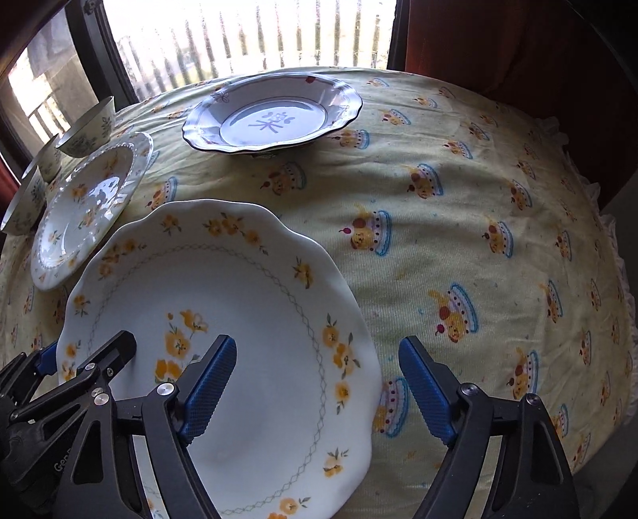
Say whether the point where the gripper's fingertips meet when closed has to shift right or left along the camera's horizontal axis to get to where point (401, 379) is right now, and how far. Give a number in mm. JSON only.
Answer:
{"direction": "right", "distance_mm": 48}

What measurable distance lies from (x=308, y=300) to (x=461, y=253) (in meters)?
0.121

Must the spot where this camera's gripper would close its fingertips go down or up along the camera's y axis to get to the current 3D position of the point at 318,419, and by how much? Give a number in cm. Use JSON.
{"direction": "down", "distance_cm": 3.4}

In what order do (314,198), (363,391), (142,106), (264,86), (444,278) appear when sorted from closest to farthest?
(363,391)
(444,278)
(314,198)
(264,86)
(142,106)

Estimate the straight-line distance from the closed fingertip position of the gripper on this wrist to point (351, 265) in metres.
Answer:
0.054

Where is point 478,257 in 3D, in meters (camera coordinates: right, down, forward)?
(0.123, -0.012, 0.158)

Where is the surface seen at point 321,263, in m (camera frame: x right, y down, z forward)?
(0.002, -0.005, 0.119)

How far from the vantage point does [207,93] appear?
0.277 meters

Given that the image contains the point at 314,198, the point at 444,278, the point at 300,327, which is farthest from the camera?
the point at 314,198

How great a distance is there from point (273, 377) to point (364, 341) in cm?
5.6

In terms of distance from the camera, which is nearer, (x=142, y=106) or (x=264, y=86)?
(x=264, y=86)

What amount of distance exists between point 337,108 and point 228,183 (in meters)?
0.128

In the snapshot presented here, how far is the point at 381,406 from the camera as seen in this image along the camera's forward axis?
0.122 metres

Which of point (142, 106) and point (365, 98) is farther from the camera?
point (142, 106)

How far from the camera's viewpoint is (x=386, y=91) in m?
0.265

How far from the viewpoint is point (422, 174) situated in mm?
187

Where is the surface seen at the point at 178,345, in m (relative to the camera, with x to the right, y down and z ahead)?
(-0.086, 0.044, 0.132)

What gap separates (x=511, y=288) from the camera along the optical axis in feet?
0.485

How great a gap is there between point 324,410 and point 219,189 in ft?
0.587

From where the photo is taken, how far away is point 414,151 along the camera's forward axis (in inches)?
7.99

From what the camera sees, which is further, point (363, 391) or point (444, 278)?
point (444, 278)

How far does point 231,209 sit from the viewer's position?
134 mm

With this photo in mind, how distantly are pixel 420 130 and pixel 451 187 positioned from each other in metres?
0.092

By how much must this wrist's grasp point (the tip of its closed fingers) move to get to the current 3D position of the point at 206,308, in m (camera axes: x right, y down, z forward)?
(-0.070, -0.015, 0.012)

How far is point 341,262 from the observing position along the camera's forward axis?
0.156 m

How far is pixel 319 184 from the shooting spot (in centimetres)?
18.3

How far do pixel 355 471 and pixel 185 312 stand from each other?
0.433ft
